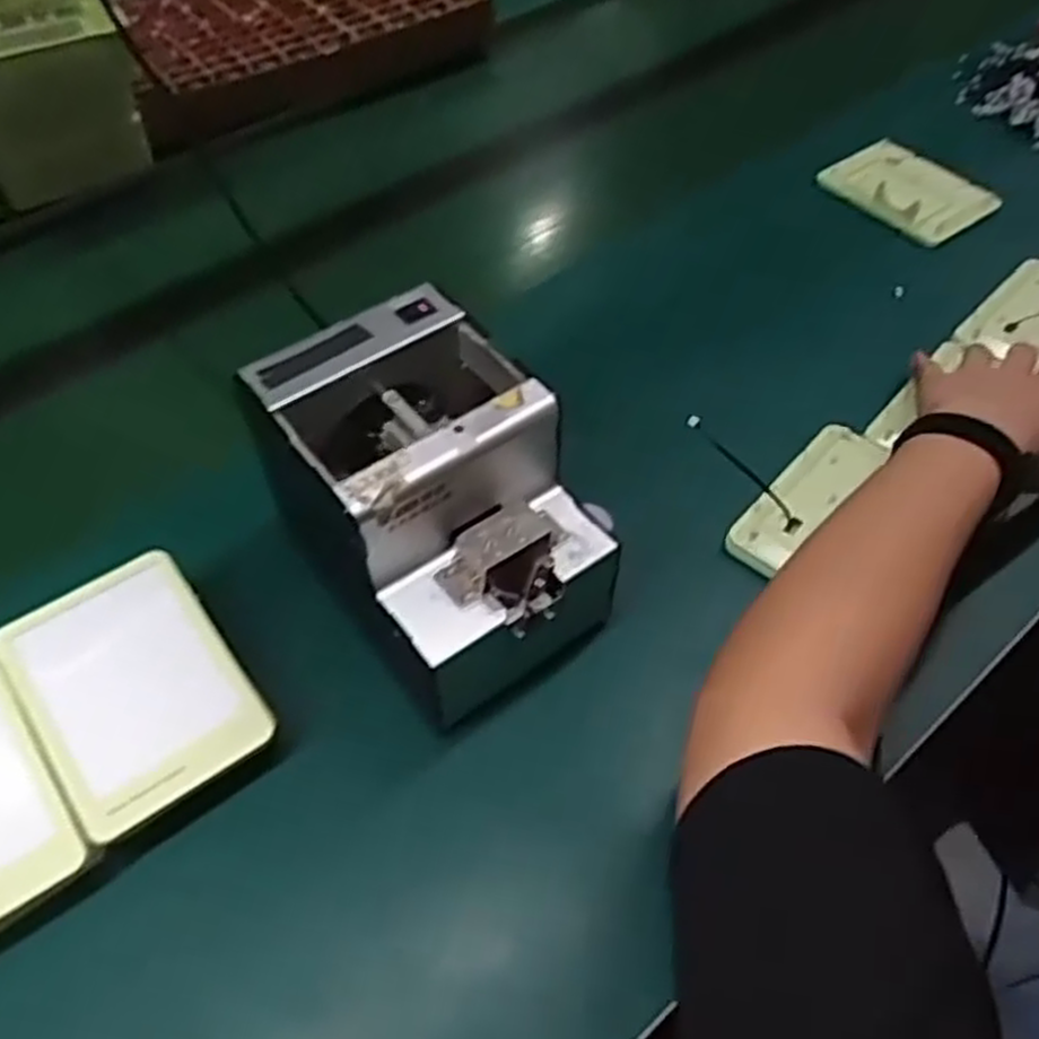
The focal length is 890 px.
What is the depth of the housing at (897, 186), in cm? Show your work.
Edge pixels: (816, 177), (1001, 206)
True size ≈ 17.1 cm
Size in the image = √((1001 - 816)² + (206 - 177)²) = 187 px
Depth = focal length × true size / size in the image = 890 × 17.1 / 187 = 81.4 cm
